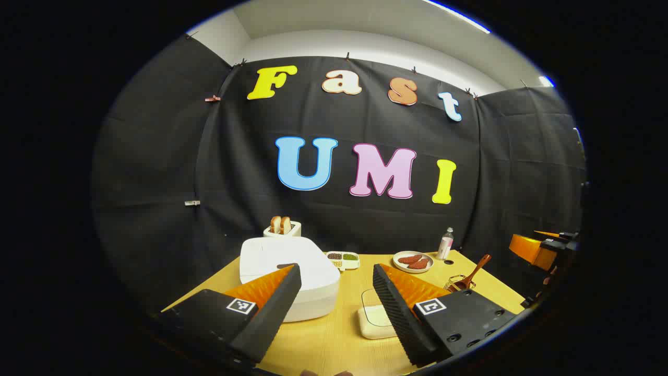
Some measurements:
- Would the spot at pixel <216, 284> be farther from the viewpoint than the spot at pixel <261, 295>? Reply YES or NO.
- YES
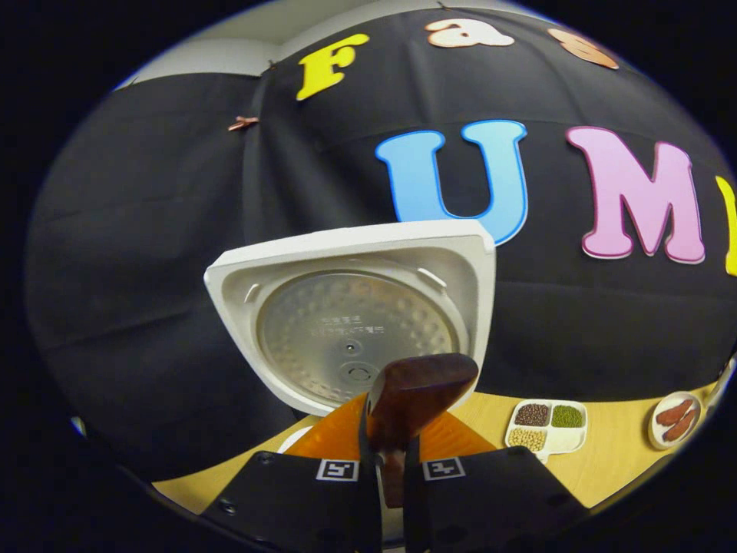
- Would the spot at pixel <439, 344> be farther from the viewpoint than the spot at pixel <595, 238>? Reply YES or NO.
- NO
